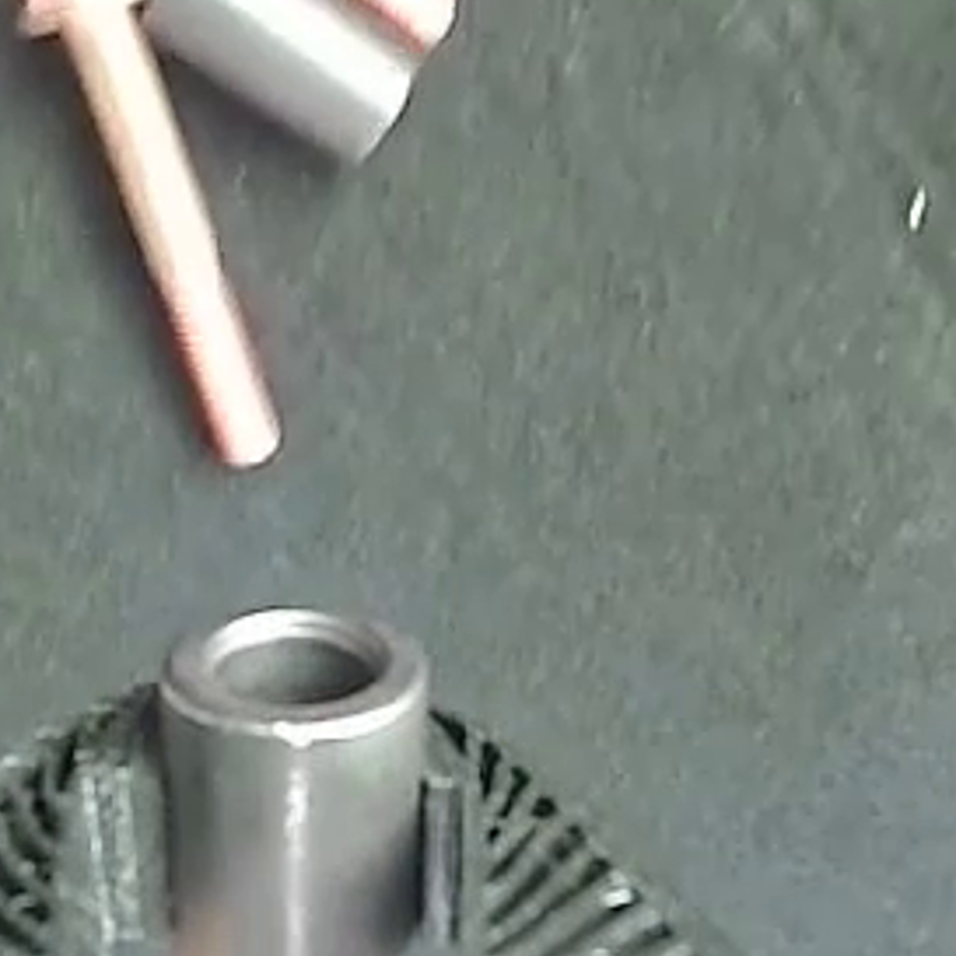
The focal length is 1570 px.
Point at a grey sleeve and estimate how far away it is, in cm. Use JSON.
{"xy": [292, 887], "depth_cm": 11.9}
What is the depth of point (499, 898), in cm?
10.8
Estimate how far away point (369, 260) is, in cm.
23.1
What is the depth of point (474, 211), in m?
0.230
